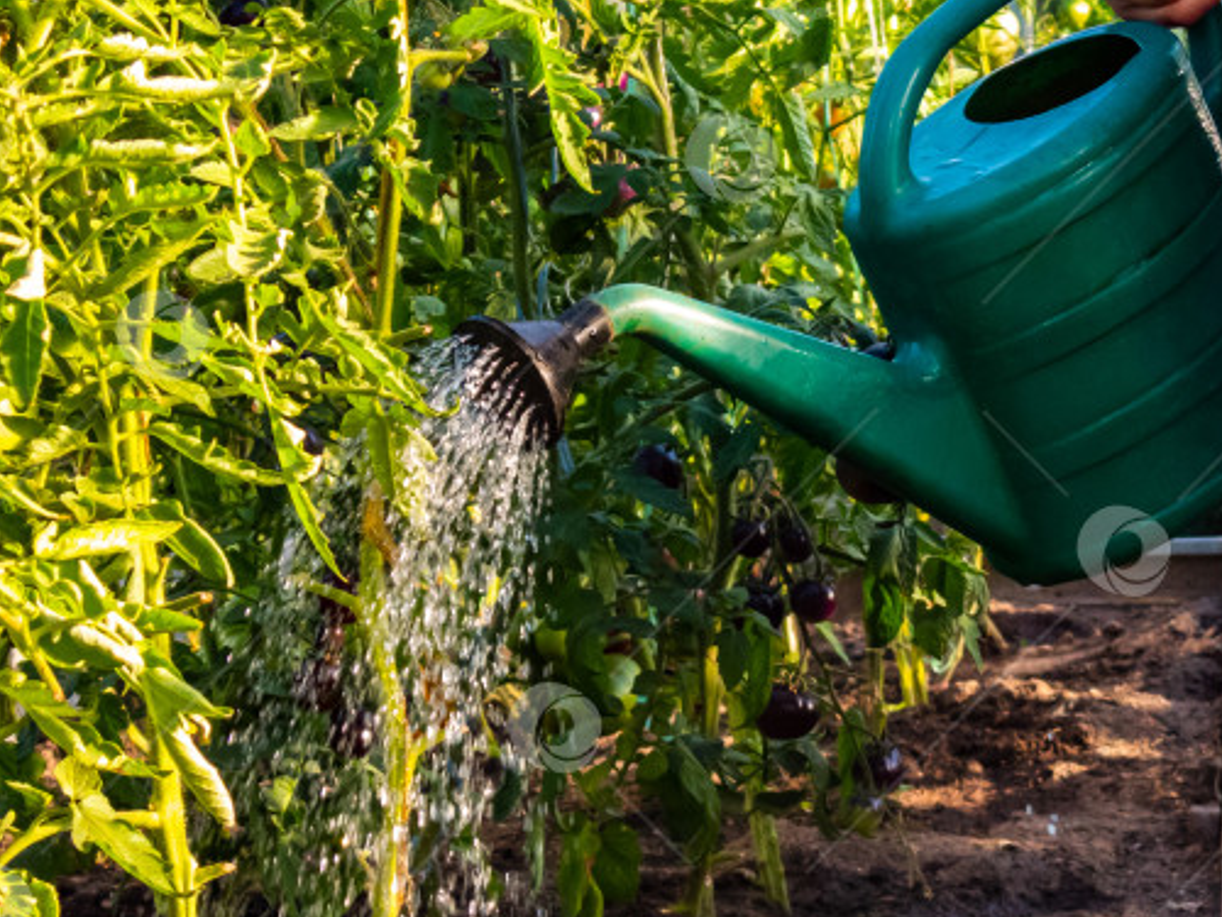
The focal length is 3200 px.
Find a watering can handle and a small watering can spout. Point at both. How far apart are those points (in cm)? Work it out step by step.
Watering can handle: at (988, 3), depth ≈ 226.0 cm
Small watering can spout: at (793, 392), depth ≈ 224.0 cm
Gap in the image plane ≈ 30.9 cm
Depth gap = 226.0 − 224.0 = 2.0 cm
Distance = √(gap in the image plane² + depth gap²) = √(30.9² + 2.0²) = 31.0 cm
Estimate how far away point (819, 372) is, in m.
2.255
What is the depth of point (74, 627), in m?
1.675
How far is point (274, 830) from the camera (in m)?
2.448
